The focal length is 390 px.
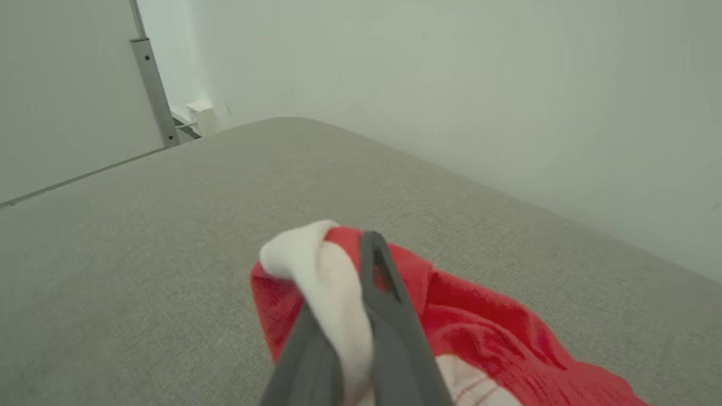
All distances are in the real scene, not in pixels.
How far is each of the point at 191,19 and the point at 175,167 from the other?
761 millimetres

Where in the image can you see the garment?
(497, 337)

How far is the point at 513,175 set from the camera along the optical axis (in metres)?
0.545

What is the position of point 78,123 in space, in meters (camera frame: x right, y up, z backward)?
(-0.678, 0.189, -0.942)

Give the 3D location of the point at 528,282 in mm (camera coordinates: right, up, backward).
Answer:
(116, -54, -258)

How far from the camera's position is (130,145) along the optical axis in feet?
3.420

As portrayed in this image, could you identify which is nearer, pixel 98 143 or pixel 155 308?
pixel 155 308

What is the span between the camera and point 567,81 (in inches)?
17.95

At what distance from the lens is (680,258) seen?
1.410ft

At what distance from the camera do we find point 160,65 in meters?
1.077

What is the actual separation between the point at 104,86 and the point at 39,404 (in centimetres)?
95.0

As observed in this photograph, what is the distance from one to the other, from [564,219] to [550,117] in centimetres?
20.7

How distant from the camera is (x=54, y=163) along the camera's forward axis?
0.930 metres

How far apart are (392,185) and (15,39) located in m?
0.924

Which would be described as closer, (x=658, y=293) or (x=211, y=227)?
(x=658, y=293)

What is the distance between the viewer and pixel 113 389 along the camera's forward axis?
0.216 m

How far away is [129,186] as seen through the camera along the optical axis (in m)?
0.411

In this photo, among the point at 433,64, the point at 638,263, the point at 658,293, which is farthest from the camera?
the point at 433,64
